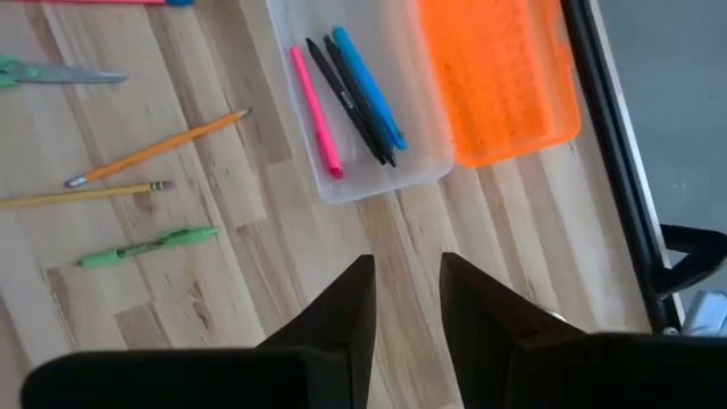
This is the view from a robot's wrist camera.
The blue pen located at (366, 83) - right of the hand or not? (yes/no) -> no
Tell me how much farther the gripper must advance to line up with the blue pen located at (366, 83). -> 11.1 inches
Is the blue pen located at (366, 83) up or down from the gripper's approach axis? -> up
